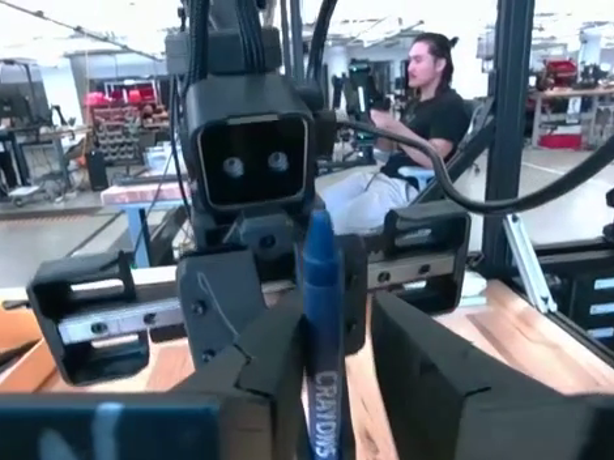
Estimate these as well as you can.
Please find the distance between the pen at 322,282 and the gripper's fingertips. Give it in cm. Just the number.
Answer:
2.6
